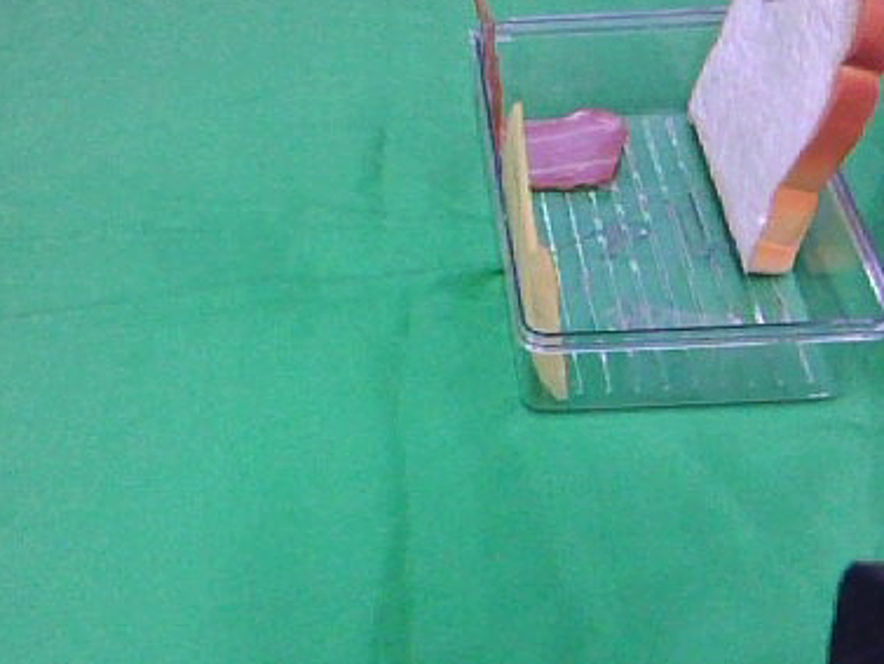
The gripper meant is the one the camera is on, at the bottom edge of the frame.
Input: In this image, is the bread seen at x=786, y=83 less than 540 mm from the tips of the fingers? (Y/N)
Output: Y
